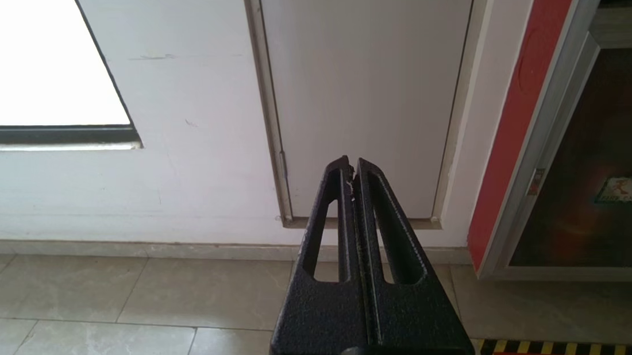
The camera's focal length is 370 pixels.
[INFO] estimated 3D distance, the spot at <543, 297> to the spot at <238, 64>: 124.4 cm
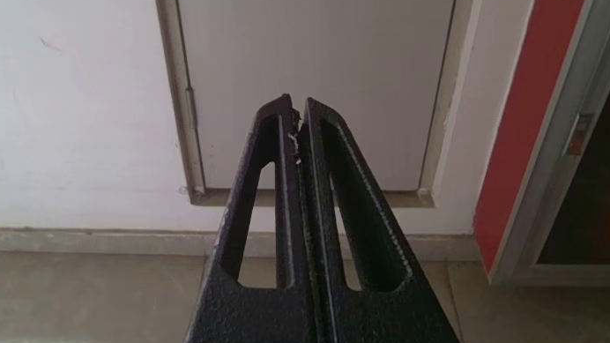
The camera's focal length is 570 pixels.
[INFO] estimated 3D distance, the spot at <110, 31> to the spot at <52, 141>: 33.2 cm
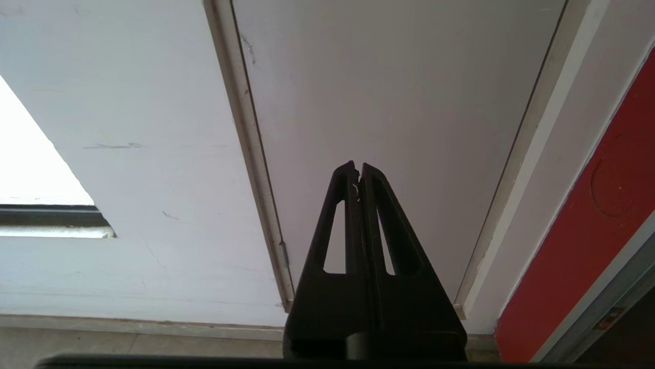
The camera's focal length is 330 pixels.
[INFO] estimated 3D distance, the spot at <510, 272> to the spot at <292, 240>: 56.7 cm
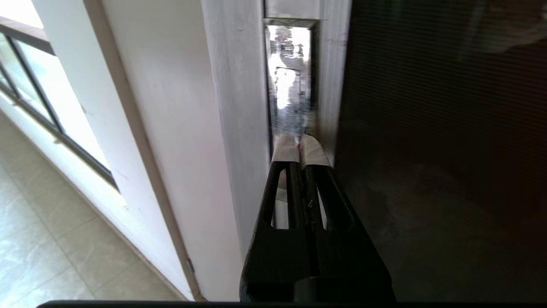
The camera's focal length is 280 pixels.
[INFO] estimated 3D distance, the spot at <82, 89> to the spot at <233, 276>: 74.8 cm
